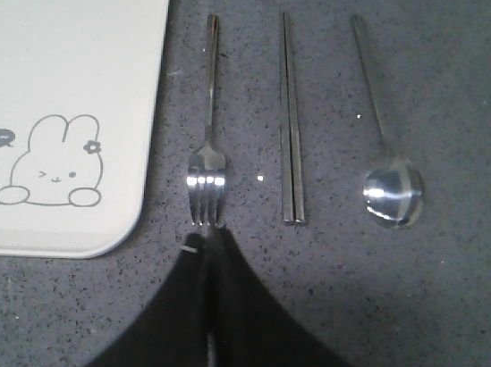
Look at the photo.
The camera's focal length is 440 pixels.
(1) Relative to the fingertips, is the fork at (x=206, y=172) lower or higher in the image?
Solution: Higher
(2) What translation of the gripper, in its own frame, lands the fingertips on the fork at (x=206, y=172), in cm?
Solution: Left: 0.2 centimetres; down: 4.8 centimetres; forward: 16.7 centimetres
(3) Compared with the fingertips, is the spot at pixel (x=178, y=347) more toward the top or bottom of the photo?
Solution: Bottom
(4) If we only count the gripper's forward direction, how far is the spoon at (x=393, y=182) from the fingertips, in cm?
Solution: About 16.2 centimetres
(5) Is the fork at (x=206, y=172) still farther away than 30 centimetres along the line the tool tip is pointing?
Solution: No
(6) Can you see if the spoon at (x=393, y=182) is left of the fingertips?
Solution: No
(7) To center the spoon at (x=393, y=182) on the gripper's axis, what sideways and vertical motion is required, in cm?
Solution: Right: 11.9 centimetres; down: 5.2 centimetres
